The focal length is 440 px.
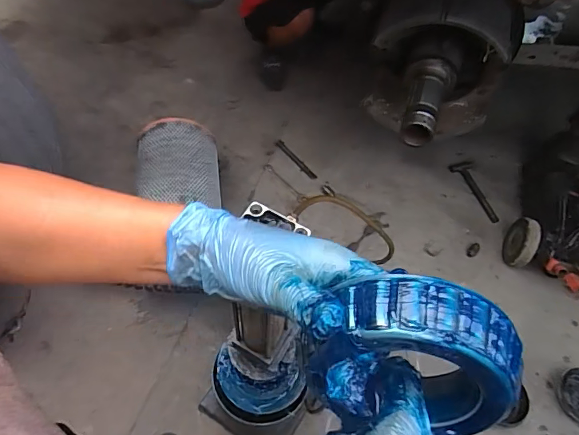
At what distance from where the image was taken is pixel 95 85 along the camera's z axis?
75.38 inches

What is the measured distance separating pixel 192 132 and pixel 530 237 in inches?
46.75

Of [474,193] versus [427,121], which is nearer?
[427,121]

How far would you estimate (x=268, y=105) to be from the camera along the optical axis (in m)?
1.92

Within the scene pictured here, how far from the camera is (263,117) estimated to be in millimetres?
1896

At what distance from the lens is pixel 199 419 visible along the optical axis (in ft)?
4.13

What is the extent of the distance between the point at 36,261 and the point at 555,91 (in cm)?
181.9

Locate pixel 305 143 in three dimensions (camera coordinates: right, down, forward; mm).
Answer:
(70, -314, 1877)

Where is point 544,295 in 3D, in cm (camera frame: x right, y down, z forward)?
(89.1, 27.3, 153.7)

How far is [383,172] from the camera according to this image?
6.120 ft

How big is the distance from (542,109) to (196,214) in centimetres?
177.5

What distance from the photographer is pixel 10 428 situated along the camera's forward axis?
9.14 inches

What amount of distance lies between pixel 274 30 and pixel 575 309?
1495mm

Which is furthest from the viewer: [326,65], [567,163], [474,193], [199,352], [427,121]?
[326,65]

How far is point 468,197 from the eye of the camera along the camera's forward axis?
5.771 feet

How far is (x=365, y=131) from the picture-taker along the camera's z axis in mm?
1895

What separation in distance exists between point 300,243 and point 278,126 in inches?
65.35

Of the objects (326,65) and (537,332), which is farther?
(326,65)

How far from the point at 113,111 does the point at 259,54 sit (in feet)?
2.28

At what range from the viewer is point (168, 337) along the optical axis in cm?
139.3

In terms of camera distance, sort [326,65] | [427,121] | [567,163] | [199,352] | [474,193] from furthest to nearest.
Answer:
[326,65] > [474,193] > [567,163] > [199,352] > [427,121]

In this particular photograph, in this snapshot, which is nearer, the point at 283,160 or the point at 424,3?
the point at 424,3

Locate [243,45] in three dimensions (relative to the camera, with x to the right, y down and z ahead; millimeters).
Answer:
(-211, -788, 2015)
